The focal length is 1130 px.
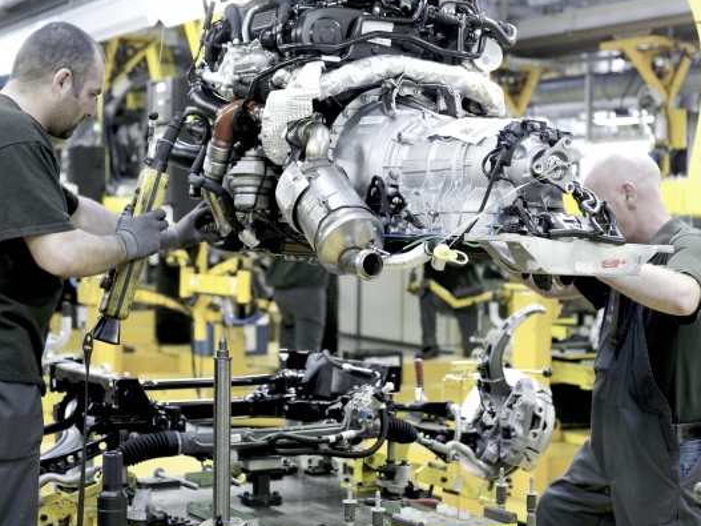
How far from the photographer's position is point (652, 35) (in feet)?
33.3

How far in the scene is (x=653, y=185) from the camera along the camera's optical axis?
3.47 meters

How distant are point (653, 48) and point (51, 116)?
8362 mm

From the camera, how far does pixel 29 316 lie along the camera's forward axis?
2.97 m

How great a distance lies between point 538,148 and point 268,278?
6.94 metres

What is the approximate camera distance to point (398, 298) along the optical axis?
1535 centimetres

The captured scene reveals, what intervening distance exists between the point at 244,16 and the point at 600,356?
5.17 feet

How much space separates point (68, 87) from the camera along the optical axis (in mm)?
3039

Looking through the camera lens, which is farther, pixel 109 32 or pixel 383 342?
pixel 383 342

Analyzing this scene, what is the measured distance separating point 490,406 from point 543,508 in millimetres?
381

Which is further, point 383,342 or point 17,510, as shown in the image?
point 383,342

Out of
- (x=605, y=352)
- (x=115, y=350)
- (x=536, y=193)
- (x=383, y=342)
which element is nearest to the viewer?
(x=536, y=193)

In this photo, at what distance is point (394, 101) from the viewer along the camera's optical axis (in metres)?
3.31

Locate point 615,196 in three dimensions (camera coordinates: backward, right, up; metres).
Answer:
(-3.44, 0.81, 0.20)

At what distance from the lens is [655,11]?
31.3ft

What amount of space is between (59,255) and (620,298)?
1.70 meters

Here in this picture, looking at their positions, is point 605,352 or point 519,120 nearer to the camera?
point 519,120

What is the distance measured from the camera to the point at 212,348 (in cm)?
993

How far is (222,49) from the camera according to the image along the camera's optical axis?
379 centimetres

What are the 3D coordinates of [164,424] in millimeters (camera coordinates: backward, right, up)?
(-3858, -631, -546)

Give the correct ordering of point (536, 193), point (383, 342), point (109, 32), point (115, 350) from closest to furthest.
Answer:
point (536, 193)
point (109, 32)
point (115, 350)
point (383, 342)

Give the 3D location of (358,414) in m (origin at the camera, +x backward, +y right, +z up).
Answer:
(-3.86, 0.03, -0.52)

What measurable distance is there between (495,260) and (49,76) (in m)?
1.27
